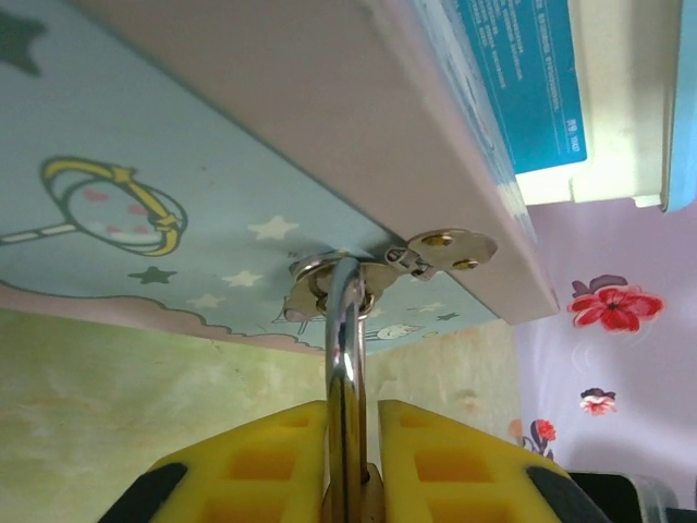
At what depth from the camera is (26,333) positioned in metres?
0.090

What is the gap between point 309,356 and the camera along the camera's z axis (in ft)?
0.585

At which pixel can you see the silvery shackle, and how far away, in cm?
(345,338), 6.8 cm

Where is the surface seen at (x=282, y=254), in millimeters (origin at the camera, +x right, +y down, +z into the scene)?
(-11, -1, 70)

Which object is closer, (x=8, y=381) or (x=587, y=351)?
(x=8, y=381)

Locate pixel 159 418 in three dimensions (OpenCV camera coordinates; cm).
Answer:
(-5.1, 4.2, 11.4)

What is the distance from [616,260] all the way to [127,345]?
0.702 m

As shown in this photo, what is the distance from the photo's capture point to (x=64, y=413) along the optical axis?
0.094 meters

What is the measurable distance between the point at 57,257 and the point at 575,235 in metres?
0.736

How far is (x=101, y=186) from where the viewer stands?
51 mm

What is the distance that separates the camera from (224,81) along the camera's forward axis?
0.039 m

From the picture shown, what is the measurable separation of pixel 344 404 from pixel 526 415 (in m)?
0.664

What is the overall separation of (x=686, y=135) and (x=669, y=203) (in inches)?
2.54

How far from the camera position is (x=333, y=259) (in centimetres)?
7.2

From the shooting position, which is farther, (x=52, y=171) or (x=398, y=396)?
(x=398, y=396)

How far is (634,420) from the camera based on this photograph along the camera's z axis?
573mm

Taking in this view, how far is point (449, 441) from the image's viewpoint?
0.071m

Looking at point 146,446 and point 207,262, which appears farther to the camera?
point 146,446
